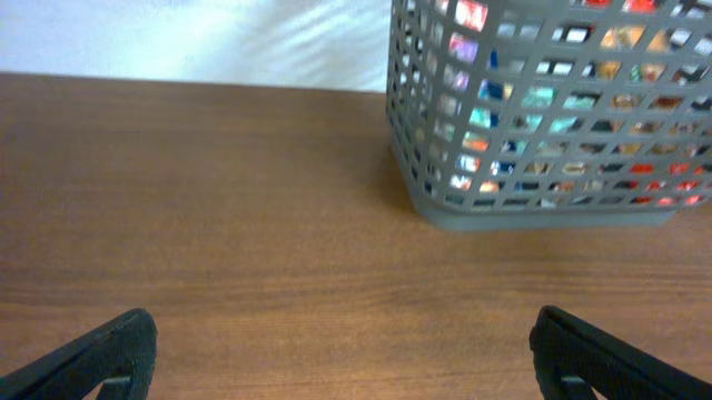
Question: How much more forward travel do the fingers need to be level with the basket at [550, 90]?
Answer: approximately 8.1 in

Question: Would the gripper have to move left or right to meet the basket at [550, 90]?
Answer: right

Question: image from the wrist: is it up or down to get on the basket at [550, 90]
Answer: up

